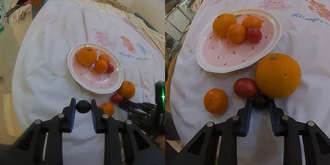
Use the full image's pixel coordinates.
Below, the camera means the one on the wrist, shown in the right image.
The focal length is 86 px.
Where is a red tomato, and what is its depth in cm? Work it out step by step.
Position in the image: (245, 87)
Edges: (245, 77), (245, 99)
Apparent size = 99 − 77 = 22 px
Physical size ≈ 3.0 cm
Depth = focal length × physical size / apparent size = 86 × 3.0 / 22 = 11.7 cm
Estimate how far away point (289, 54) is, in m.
0.140
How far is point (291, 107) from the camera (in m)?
0.113
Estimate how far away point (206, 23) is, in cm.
20.3
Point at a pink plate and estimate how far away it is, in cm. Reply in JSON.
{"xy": [230, 69], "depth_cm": 12.3}
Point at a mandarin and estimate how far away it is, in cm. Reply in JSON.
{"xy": [215, 101], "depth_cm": 11.1}
